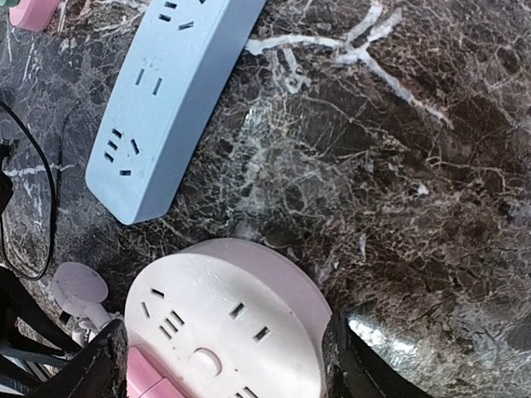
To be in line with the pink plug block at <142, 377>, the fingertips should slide 4.0 cm left.
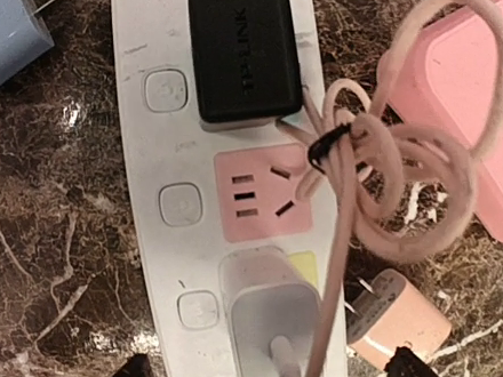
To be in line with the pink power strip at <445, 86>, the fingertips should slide 6.6 cm right.
